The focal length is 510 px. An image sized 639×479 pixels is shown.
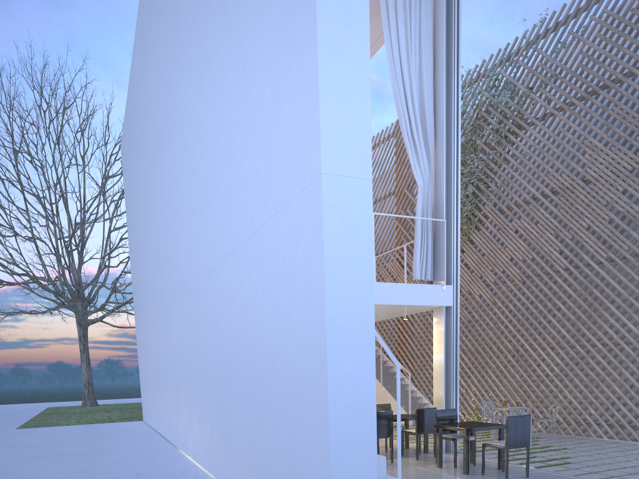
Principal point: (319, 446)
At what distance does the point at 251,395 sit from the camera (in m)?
2.66

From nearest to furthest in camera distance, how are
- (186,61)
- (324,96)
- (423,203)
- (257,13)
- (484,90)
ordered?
1. (324,96)
2. (257,13)
3. (186,61)
4. (423,203)
5. (484,90)

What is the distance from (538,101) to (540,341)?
2.40 m

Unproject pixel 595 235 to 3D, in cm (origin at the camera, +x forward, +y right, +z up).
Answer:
(616, 331, 253)

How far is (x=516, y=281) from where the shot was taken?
5654 mm

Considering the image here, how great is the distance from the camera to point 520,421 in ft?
10.7

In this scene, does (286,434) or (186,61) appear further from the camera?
(186,61)

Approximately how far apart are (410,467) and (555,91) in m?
4.24

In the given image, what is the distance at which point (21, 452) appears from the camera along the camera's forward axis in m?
5.41

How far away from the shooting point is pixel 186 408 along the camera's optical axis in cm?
458

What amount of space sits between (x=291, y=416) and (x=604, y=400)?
13.1ft

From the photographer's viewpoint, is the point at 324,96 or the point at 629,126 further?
the point at 629,126

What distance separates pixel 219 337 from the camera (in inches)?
126

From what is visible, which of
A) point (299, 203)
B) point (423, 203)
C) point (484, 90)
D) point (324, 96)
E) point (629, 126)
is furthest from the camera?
point (484, 90)

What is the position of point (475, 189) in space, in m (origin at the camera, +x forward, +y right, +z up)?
(6.01, 1.83, 3.01)

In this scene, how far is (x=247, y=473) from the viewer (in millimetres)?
2874

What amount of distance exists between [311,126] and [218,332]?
5.41 ft

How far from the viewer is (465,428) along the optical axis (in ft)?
11.3

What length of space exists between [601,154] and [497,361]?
7.15ft

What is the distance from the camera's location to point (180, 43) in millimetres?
3466

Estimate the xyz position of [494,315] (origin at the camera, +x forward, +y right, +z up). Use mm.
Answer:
(5976, 2037, 1513)

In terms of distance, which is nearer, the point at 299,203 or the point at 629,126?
the point at 299,203

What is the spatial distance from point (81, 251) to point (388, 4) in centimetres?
1161
